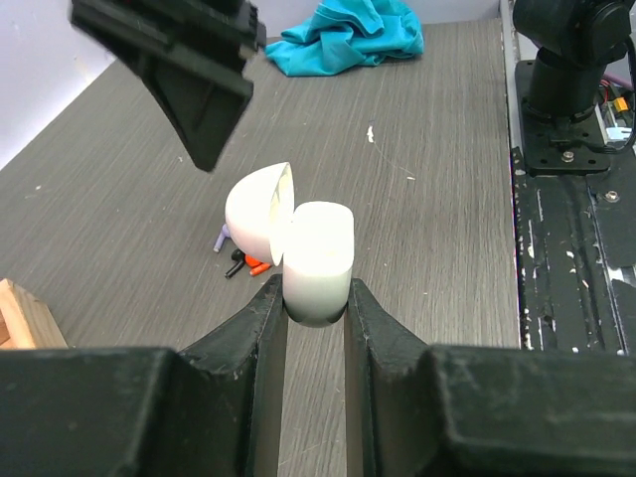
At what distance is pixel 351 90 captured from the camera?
20.88 inches

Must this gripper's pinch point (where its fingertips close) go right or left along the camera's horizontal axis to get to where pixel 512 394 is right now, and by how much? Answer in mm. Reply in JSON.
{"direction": "right", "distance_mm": 18}

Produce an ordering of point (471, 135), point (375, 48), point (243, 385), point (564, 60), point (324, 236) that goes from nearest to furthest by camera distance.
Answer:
point (243, 385) < point (324, 236) < point (564, 60) < point (471, 135) < point (375, 48)

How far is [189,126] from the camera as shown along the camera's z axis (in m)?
0.25

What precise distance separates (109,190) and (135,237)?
0.360 ft

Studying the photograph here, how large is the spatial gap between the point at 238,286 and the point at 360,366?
0.948 feet

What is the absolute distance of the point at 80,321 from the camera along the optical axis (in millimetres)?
371

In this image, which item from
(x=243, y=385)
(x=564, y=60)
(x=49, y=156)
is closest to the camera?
(x=243, y=385)

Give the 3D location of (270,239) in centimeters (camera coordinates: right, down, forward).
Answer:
(-1.3, 0.0, 10.7)

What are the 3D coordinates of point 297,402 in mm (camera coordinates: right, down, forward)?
(-15, 119, 284)

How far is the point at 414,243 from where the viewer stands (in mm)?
352

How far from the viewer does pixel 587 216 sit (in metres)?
0.33

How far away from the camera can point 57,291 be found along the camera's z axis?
0.40 m

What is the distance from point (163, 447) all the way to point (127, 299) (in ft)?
1.24

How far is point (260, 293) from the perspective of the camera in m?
0.12

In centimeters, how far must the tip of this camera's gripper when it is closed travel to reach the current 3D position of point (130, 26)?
16.4

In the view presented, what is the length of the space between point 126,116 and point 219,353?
2.105 feet

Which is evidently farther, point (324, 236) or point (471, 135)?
point (471, 135)

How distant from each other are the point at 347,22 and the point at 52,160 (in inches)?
18.71

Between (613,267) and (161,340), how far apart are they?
374 millimetres

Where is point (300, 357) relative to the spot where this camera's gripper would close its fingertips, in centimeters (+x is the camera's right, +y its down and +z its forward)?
(-1.2, 7.5, 15.6)

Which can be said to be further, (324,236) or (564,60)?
(564,60)

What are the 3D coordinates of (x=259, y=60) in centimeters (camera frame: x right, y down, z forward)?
(-9.6, -29.7, 64.1)

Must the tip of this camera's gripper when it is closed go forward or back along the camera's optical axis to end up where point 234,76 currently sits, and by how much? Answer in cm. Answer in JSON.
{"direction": "forward", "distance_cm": 8.0}

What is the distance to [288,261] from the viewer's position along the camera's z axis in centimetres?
10.9

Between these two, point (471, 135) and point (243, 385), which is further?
point (471, 135)

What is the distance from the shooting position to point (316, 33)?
57.2 centimetres
